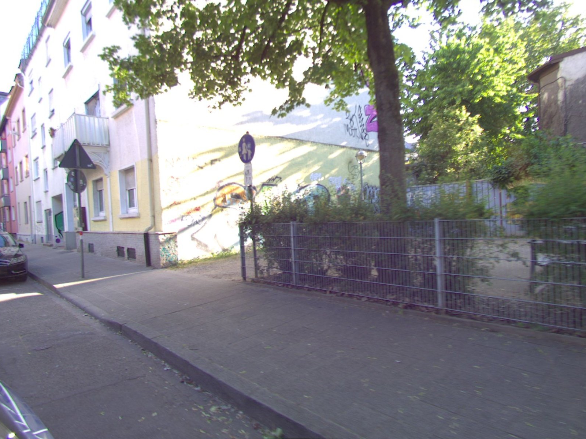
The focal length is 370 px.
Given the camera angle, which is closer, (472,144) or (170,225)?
(170,225)

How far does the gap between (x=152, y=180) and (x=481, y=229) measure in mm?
8904

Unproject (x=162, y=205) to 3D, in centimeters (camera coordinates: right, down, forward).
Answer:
(-355, -39, 1007)

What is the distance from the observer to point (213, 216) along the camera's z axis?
1111cm

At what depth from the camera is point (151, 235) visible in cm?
1007

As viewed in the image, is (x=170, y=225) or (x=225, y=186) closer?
(x=170, y=225)

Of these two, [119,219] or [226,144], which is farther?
[119,219]

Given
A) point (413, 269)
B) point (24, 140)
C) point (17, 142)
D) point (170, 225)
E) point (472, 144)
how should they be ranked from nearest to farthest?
point (413, 269) < point (170, 225) < point (472, 144) < point (24, 140) < point (17, 142)

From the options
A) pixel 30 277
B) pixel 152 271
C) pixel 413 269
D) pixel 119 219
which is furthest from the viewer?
pixel 119 219

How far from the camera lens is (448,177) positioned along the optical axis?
16.2ft

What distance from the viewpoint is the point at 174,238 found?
10.1 meters

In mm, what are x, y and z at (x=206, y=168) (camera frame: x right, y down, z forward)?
(-2577, -1487, 10939)

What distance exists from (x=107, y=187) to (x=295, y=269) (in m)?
9.66

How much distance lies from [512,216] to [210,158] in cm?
890

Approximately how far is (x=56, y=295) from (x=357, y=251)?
22.5 feet

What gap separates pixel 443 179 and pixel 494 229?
1.61 m

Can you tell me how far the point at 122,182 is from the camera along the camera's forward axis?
12.5 metres

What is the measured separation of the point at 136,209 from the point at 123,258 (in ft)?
5.26

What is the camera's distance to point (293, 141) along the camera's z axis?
1338cm

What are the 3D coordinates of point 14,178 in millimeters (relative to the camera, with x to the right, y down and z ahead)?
(-25034, -3561, 33462)

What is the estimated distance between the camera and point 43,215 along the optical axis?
2315 centimetres

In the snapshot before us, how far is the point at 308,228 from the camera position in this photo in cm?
668

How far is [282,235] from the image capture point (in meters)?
6.32
